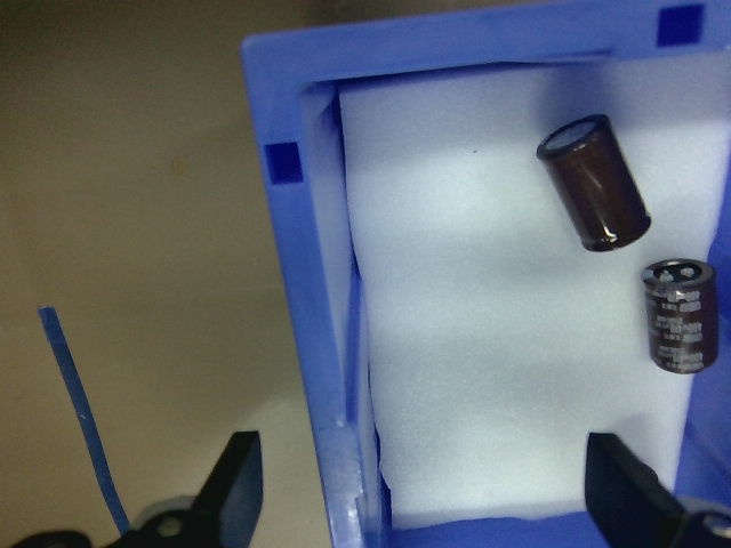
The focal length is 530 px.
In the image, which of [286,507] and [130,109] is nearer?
[130,109]

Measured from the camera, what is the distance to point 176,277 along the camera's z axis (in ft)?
0.875

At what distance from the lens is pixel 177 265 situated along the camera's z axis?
0.265 metres

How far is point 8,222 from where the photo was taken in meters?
0.255

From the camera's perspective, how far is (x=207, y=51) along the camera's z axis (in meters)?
0.231

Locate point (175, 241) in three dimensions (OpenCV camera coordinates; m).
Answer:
(-0.096, -0.016, 0.261)

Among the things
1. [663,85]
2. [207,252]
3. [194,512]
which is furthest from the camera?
[207,252]

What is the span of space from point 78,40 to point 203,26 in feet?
0.178

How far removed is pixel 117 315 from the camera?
0.274 metres

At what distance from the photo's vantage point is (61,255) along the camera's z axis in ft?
0.860

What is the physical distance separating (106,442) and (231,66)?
22.0 centimetres

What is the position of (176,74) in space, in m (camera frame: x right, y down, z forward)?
(-0.086, -0.089, 0.235)

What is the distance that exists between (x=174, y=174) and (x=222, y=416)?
13.5 cm

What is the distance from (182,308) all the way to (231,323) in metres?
0.026

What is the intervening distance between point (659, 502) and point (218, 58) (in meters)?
0.226

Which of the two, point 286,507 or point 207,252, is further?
point 286,507

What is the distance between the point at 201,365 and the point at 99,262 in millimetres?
74

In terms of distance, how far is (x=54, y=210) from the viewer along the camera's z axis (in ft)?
0.835

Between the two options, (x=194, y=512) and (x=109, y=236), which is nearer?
(x=194, y=512)

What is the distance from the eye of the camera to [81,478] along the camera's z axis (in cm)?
31.2

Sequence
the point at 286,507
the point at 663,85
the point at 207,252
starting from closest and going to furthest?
the point at 663,85
the point at 207,252
the point at 286,507

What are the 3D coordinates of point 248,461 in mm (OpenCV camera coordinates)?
(-30, 46, 130)

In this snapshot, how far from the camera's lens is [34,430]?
29.9 cm
